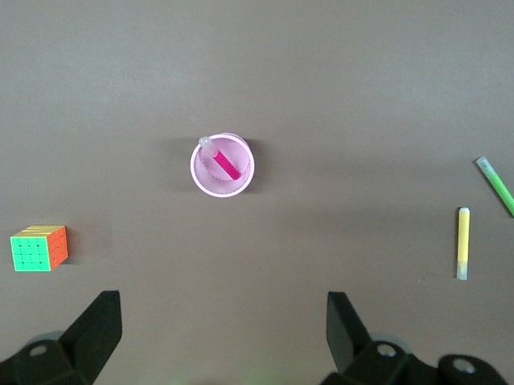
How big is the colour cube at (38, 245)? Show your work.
True size ≈ 7.7 cm
Endpoints: (38, 225), (38, 270)
Apparent size = 270 − 225 = 45 px
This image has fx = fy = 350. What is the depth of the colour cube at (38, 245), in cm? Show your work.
Depth = focal length × true size ÷ apparent size = 350 × 7.7 ÷ 45 = 59.9 cm
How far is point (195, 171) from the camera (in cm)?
50.2
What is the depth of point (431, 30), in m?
0.55
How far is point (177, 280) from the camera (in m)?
0.63
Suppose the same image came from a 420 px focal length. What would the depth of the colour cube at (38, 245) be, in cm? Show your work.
Depth = focal length × true size ÷ apparent size = 420 × 7.7 ÷ 45 = 71.9 cm
